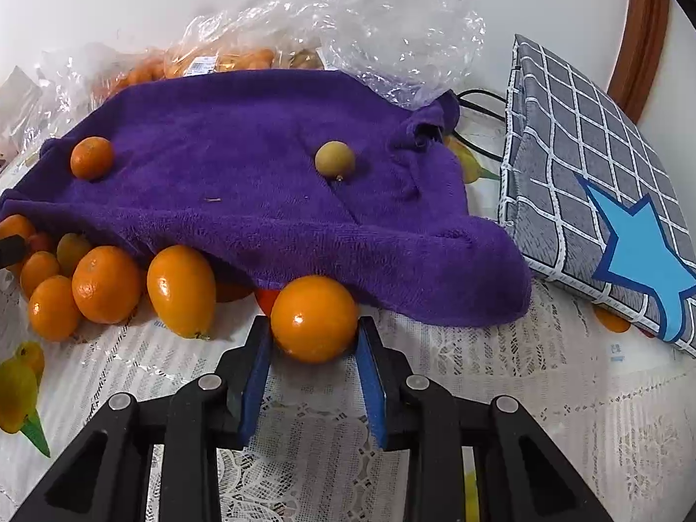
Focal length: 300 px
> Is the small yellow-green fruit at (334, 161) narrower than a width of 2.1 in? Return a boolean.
true
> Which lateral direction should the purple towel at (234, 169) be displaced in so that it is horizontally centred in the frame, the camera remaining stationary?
right
